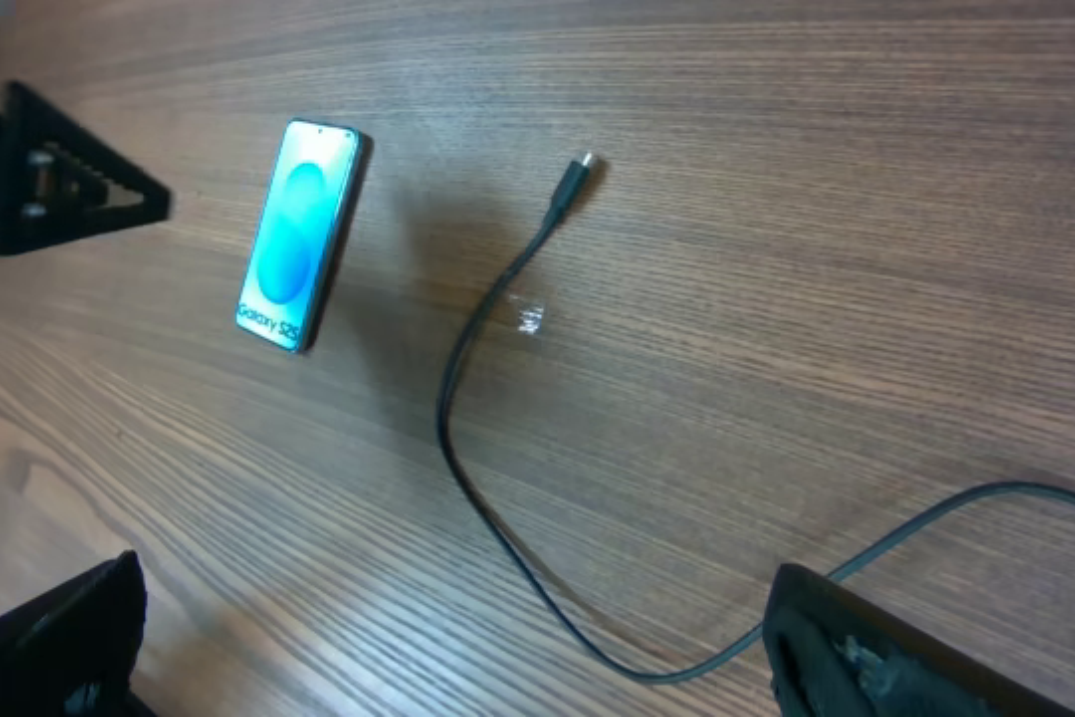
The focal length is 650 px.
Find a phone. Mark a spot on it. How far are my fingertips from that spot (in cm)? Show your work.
Where the fingertips would meet: pixel (454, 594), depth ≈ 9.5 cm
Phone: pixel (313, 186), depth ≈ 41.1 cm
Ahead = object depth - fingertip depth = 41.1 - 9.5 = 31.6 cm
Right of the fingertips ≈ -9.0 cm
Down from the fingertips ≈ -14.4 cm
Distance = √(ahead² + right² + down²) = √(31.6² + (-9.0)² + (-14.4)²) = 35.9 cm
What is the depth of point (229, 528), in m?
0.45
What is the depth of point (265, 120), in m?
0.45
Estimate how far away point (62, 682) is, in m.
0.08
